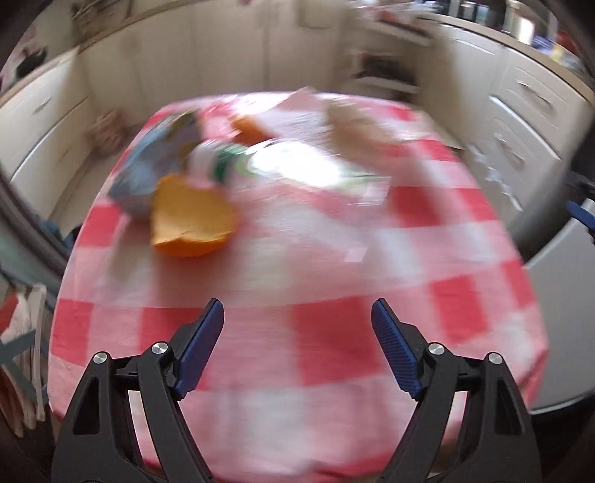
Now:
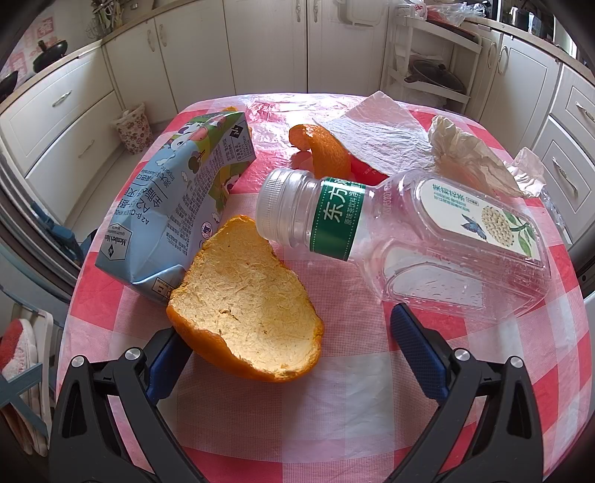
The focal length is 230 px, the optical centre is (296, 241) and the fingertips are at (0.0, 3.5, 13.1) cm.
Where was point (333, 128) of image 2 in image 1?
[261, 116]
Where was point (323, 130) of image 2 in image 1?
[249, 116]
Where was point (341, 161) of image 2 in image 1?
[258, 135]
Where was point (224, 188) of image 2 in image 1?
[185, 157]
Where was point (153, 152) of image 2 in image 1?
[137, 141]
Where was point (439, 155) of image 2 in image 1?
[335, 125]
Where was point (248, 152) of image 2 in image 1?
[201, 134]
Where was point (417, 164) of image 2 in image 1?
[315, 131]
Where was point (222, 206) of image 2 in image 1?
[184, 167]
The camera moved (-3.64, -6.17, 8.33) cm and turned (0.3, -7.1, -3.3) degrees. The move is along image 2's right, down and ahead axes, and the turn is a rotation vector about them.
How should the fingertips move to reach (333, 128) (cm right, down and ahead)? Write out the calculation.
In image 1: (261, 116)
Lens distortion: too large to triangulate
Depth by eye ≈ 18.2 cm
Right of the camera ≈ 3.3 cm
Down from the camera ≈ -9.8 cm
From the fingertips = (right, down, depth) - fingertips = (3.3, -9.8, 18.2) - (0.0, 3.5, 13.1) = (3.3, -13.3, 5.1) cm
Between the fingers? no
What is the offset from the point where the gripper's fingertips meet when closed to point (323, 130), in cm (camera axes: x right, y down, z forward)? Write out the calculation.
In image 1: (249, 116)
Lens distortion: too large to triangulate
Depth by eye ≈ 14.8 cm
Right of the camera ≈ 1.9 cm
Down from the camera ≈ -7.8 cm
From the fingertips = (right, down, depth) - fingertips = (1.9, -7.8, 14.8) - (0.0, 3.5, 13.1) = (1.9, -11.3, 1.7) cm
Between the fingers? no
